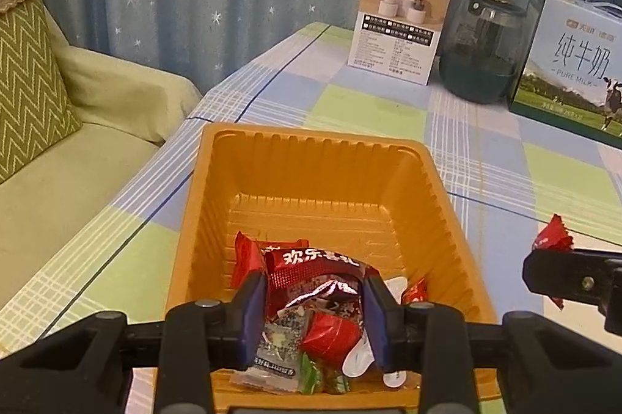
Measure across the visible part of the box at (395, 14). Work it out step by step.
Physical span ≈ 13.2 cm
Edge pixels: (358, 5), (442, 26)
Span in pixels = √((442 − 358)² + (26 − 5)²) = 87 px
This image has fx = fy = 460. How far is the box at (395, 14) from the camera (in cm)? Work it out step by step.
Depth = focal length × physical span / span in pixels = 460 × 13.2 / 87 = 69.8 cm
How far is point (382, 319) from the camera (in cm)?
10.6
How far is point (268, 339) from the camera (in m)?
0.29
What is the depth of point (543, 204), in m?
0.50
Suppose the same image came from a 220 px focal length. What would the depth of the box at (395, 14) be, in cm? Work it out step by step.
Depth = focal length × physical span / span in pixels = 220 × 13.2 / 87 = 33.4 cm
